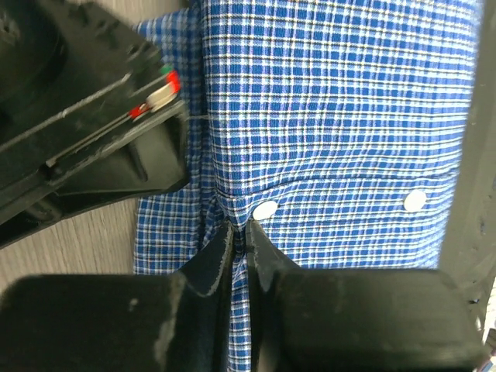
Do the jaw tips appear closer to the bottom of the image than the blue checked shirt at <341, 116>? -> yes
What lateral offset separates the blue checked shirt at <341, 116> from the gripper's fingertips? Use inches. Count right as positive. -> +2.0
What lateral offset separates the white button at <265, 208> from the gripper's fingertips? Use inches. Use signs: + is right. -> +0.5
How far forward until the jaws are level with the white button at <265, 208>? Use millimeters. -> 10
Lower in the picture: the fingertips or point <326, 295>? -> point <326, 295>
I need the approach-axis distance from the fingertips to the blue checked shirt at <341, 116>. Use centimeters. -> 4.3
